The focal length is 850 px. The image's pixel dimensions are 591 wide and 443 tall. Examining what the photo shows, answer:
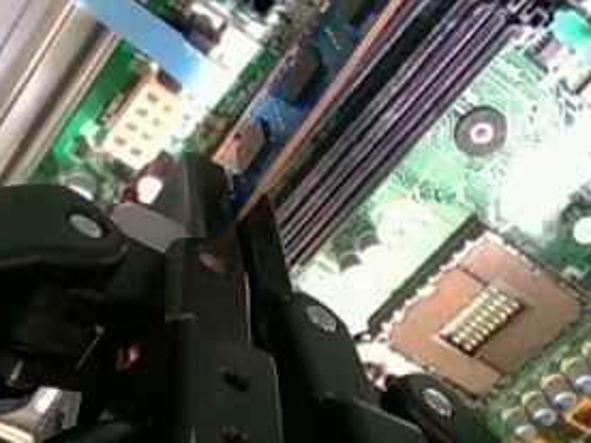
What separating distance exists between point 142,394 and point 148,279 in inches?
0.87

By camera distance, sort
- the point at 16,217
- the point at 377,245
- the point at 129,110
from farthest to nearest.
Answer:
the point at 377,245 > the point at 129,110 > the point at 16,217

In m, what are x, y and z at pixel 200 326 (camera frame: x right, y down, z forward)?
(-0.011, 0.012, 0.098)

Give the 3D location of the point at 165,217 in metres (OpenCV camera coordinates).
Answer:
(-0.022, -0.001, 0.144)

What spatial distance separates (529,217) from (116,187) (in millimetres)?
102

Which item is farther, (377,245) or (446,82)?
(377,245)

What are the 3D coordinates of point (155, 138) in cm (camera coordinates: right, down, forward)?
(-3.1, -1.9, 18.7)

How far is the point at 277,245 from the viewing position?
141mm

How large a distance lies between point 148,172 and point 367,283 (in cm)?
6.8

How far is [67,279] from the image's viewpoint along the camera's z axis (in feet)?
0.331

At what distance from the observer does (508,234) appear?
0.723 feet

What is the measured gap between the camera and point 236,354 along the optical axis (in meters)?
0.096

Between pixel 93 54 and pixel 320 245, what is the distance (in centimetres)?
7.1

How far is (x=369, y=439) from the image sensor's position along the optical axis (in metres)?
0.094

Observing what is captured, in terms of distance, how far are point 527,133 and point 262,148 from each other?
80 millimetres

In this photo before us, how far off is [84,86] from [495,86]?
0.094 metres

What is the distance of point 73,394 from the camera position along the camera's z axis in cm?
10.9

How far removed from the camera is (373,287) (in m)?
0.225

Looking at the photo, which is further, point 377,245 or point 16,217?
point 377,245

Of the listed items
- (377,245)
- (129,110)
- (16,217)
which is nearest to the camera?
(16,217)

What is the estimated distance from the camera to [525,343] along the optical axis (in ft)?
0.771

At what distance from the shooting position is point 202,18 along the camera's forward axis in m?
0.178
